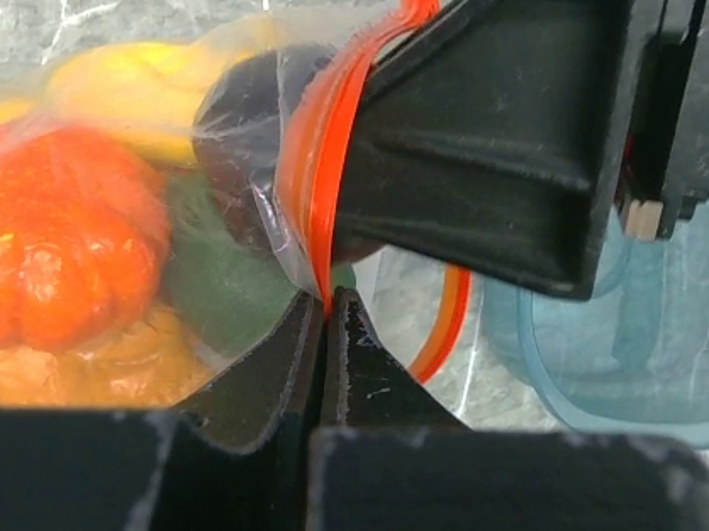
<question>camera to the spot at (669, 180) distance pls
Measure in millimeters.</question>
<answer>136 mm.</answer>
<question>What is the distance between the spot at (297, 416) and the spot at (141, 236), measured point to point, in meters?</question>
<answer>0.154 m.</answer>
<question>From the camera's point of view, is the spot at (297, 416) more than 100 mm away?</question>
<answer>No.</answer>
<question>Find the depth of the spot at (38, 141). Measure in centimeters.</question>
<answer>21.6 cm.</answer>
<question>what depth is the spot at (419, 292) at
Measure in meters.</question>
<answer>0.418 m.</answer>
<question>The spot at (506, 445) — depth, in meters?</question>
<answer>0.033 m.</answer>
